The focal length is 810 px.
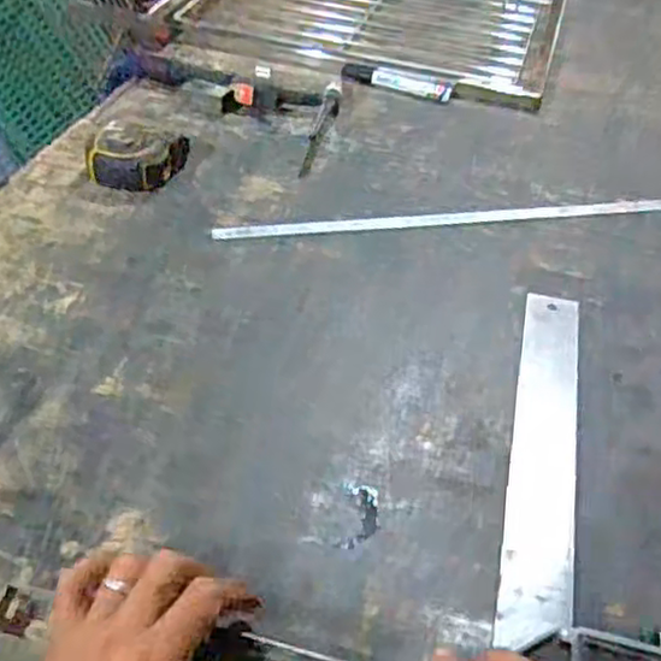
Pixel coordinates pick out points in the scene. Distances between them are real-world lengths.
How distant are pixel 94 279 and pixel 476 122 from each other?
1.537 feet

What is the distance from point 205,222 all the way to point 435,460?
0.313 m

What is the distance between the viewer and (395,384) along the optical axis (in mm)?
599

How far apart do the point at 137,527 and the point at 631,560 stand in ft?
0.989

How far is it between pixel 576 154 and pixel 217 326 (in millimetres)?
457

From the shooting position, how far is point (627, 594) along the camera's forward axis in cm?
48.3

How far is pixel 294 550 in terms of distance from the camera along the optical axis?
49.3 cm

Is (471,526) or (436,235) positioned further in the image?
(436,235)

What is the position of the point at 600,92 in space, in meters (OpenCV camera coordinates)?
(0.324, -0.287, 0.965)

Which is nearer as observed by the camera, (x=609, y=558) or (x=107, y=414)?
(x=609, y=558)

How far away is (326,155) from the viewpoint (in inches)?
32.43

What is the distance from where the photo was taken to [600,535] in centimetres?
51.4

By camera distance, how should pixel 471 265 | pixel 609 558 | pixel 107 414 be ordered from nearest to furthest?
pixel 609 558 → pixel 107 414 → pixel 471 265

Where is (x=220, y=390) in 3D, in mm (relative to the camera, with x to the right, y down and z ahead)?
(-78, 42, 581)

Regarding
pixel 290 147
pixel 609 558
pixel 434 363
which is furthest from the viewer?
pixel 290 147

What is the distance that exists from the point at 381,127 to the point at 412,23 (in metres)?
0.304

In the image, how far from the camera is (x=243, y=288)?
66.5cm

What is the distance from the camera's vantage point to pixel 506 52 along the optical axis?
3.395 feet

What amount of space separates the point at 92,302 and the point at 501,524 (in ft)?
1.152

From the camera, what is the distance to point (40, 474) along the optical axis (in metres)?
0.519

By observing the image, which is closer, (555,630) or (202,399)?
(555,630)

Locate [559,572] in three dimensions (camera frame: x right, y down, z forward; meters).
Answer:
(0.137, 0.144, 0.489)

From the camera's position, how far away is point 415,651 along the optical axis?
0.452m
